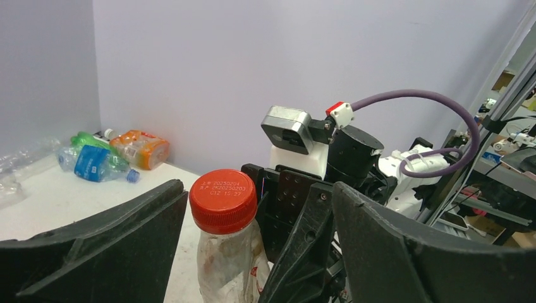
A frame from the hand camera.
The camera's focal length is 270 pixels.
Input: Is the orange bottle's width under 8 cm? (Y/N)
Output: N.
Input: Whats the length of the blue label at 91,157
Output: 8.6 cm.
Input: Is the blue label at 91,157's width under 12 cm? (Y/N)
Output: Y.
